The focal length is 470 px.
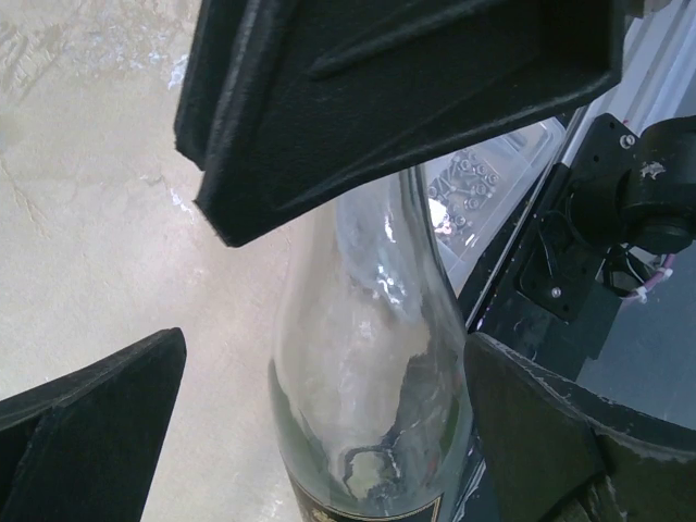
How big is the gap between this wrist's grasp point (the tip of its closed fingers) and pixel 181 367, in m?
0.045

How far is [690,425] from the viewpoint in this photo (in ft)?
1.545

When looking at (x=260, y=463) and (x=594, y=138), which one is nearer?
(x=260, y=463)

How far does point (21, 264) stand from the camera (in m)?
0.313

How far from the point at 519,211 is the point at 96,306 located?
35.3 cm

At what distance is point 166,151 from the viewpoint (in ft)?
1.132

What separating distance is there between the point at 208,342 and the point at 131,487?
0.792 ft

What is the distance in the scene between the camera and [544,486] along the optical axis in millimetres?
88

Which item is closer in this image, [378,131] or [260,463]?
[378,131]

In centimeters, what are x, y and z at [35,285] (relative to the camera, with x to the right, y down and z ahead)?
(-21.3, 1.7, 31.5)

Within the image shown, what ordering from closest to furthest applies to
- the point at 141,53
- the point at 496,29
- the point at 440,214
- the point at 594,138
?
the point at 496,29 < the point at 141,53 < the point at 440,214 < the point at 594,138

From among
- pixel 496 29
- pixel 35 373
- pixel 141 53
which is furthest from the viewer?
pixel 141 53

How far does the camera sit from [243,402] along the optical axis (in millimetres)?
352

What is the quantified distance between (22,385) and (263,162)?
0.318 meters

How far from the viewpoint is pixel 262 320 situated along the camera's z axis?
14.14 inches

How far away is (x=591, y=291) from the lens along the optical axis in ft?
1.440

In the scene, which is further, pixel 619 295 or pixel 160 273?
pixel 619 295

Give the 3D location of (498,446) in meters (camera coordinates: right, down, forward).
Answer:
(0.037, 0.045, 0.114)

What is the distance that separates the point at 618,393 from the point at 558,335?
90mm

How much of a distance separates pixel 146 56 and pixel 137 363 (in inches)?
12.05

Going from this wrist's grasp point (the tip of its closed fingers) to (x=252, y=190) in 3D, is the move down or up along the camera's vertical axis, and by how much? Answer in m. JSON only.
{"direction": "up", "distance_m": 0.038}

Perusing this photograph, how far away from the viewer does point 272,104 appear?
3.23 inches

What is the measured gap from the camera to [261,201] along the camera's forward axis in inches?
3.57

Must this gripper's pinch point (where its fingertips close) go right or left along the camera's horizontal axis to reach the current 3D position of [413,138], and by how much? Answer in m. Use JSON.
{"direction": "right", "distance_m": 0.021}

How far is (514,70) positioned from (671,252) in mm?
316

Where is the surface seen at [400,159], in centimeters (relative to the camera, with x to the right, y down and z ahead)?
(1.0, -2.0, 9.0)

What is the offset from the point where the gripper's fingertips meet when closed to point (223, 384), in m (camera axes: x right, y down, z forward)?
(-0.085, 0.067, 0.200)
